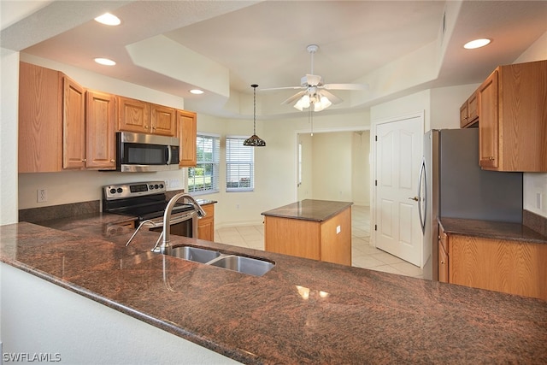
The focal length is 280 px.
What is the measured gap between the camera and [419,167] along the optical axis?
3807 millimetres

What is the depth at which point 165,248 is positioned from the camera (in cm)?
143

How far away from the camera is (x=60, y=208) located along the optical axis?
268 centimetres

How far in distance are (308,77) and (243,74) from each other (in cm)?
177

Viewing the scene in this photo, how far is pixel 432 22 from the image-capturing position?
105 inches

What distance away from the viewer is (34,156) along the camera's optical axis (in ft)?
6.89

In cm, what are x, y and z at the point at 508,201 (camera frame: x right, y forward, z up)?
(206, 246, -16)

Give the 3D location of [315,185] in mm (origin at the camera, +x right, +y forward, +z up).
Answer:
(1305, 8695, -79)

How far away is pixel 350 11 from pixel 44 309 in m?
2.93

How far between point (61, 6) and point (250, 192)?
4.84 meters

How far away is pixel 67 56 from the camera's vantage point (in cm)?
248

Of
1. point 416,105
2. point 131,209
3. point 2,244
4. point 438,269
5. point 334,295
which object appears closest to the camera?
point 334,295

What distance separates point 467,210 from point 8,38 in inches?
148

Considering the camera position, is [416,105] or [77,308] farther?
[416,105]

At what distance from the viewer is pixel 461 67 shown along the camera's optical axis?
275 cm

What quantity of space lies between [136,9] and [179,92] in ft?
6.46

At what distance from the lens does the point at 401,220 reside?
4.09m

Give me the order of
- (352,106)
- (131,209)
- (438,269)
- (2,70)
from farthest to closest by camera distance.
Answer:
1. (352,106)
2. (131,209)
3. (438,269)
4. (2,70)

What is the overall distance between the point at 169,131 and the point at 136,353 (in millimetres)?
2924

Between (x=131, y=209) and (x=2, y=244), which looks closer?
(x=2, y=244)

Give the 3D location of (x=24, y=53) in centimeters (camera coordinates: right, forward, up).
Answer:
(-208, 236, 108)

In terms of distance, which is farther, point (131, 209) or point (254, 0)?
point (131, 209)

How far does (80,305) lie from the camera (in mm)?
1056
